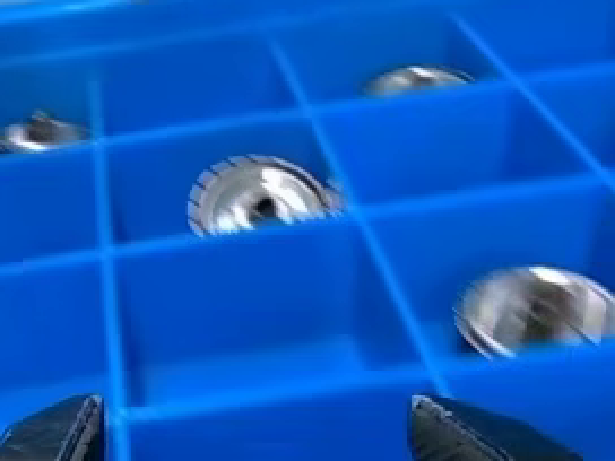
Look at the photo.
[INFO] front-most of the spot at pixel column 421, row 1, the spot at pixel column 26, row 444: The spot at pixel column 26, row 444
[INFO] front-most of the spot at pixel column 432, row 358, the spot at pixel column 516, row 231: The spot at pixel column 432, row 358
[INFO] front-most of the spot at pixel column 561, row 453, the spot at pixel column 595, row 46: The spot at pixel column 561, row 453
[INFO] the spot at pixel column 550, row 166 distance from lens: 23 centimetres
